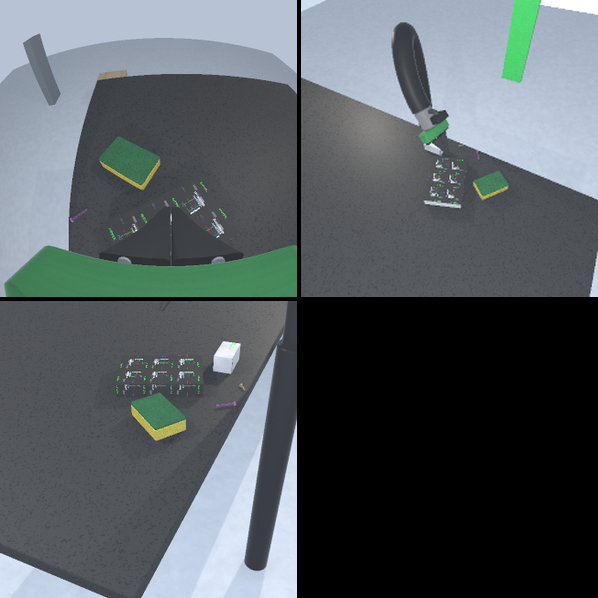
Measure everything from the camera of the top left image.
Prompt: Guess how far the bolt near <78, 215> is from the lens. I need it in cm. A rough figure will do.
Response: 29 cm

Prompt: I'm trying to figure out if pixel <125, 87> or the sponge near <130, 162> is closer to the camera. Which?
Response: the sponge near <130, 162>

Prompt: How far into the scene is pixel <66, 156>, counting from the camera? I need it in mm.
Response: 1526 mm

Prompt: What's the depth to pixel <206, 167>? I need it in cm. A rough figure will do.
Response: 35 cm

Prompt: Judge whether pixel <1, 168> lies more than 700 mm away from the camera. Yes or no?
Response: yes

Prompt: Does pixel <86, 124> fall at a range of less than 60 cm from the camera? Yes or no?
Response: yes

